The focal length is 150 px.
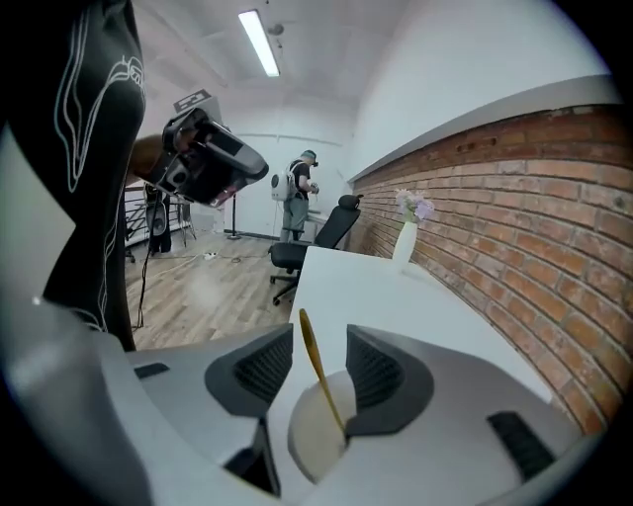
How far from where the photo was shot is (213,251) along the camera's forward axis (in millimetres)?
2252

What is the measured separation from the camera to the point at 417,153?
79.8cm

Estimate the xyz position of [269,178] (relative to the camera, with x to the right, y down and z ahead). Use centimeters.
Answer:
(-97.8, -149.7, 278.3)

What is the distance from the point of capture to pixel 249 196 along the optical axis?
2.914 m

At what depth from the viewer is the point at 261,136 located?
2485mm

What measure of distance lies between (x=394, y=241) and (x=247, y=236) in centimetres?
307.3

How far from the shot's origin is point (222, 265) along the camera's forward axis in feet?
6.297

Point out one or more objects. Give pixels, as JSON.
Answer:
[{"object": "yellow spoon", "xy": [317, 367]}, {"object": "pale round container", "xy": [312, 435]}]

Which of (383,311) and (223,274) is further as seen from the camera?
(223,274)

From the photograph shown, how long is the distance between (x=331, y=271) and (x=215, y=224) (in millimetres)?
3655

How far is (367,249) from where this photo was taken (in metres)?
1.577

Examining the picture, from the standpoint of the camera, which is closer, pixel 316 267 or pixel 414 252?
pixel 316 267

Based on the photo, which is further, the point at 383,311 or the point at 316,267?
the point at 316,267

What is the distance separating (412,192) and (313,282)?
92.6 centimetres

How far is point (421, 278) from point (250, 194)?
3272 millimetres

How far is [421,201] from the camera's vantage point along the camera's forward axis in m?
0.467

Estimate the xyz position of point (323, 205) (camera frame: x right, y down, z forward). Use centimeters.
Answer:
(12.7, -94.9, 294.5)

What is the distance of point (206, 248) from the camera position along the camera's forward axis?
2295mm
